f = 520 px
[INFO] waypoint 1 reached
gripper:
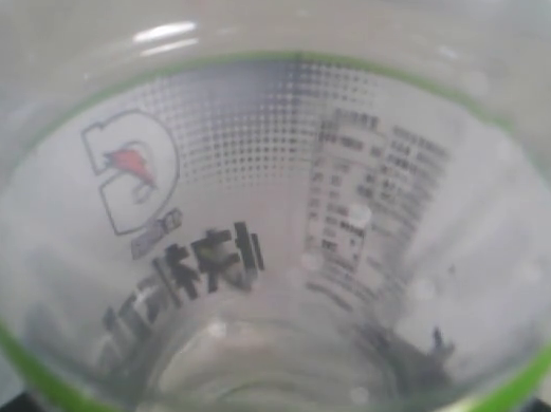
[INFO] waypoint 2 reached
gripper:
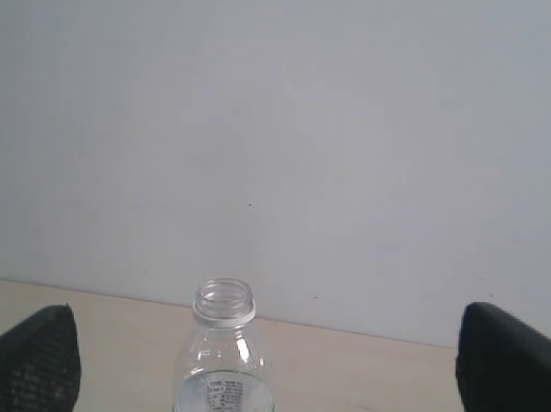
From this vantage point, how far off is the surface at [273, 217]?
Its depth is about 65.7 centimetres.
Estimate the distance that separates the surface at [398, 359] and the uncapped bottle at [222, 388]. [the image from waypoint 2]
Straight line: 35.8 centimetres.
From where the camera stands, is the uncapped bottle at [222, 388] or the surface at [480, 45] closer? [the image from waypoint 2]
Closer: the uncapped bottle at [222, 388]
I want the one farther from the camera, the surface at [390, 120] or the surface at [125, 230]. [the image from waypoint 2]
The surface at [125, 230] lies farther out.
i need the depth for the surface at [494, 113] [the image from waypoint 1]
I'd estimate 32.7 centimetres.
